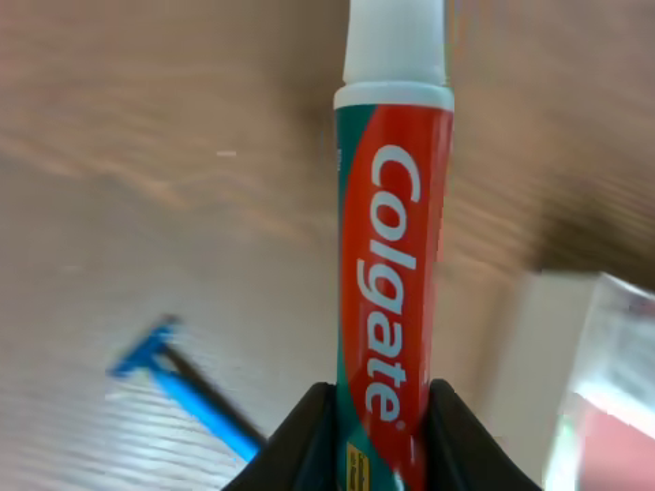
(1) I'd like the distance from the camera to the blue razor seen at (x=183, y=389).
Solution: Maybe 28.6 cm.
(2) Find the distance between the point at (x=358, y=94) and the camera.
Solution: 7.2 cm or so.
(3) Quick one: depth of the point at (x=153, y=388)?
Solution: 28.4 cm.
